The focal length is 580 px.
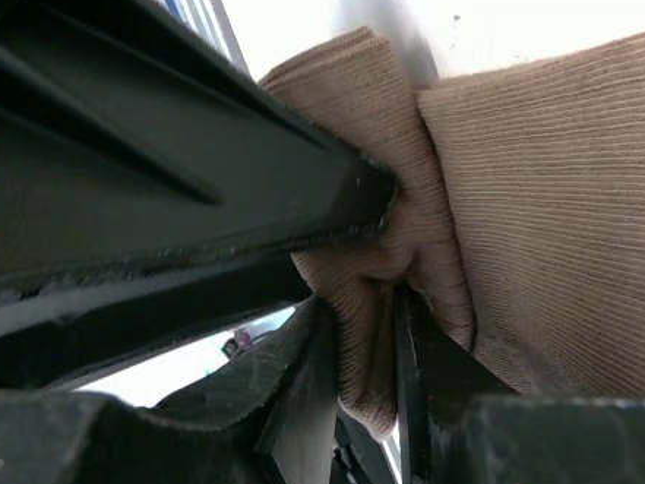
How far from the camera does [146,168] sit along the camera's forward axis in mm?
94

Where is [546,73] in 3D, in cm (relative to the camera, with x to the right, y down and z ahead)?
(3.3, -2.5, 8.2)

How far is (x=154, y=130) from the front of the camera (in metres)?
0.099

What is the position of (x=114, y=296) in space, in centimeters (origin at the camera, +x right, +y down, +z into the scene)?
(-3.5, 0.9, 10.4)

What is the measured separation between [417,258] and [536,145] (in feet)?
0.150

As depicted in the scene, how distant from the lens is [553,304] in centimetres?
10.4

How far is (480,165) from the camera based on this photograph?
108 mm

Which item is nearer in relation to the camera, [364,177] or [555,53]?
[555,53]

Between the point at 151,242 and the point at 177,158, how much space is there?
1.6 cm

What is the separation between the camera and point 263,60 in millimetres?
216

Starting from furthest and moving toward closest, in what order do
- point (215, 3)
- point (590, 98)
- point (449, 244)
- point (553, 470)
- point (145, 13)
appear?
point (215, 3) > point (449, 244) > point (145, 13) > point (590, 98) > point (553, 470)

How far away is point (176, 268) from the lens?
0.093 metres

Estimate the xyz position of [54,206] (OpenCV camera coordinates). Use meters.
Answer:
(-0.039, -0.005, 0.088)

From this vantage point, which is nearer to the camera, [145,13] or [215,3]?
[145,13]

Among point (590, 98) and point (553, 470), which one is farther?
point (590, 98)

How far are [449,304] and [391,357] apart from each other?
0.066 ft

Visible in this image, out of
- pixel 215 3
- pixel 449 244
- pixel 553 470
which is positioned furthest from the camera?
pixel 215 3

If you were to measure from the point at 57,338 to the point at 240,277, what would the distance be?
0.043 meters

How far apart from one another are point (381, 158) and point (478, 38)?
0.110ft

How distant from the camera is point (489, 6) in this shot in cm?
9.0

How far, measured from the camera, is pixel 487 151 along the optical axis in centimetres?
10.4

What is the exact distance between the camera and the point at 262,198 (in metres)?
0.103

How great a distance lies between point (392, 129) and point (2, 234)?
7.1 centimetres
